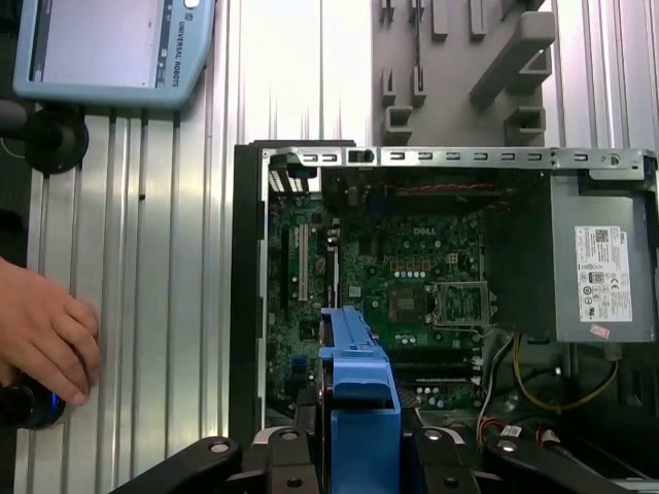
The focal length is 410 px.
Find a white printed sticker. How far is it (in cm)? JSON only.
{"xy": [602, 256], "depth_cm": 33.1}
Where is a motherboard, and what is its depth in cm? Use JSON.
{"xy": [408, 270], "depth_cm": 46.8}
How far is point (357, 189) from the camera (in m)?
0.458
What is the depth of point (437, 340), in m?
0.466
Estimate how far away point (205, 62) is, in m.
0.480
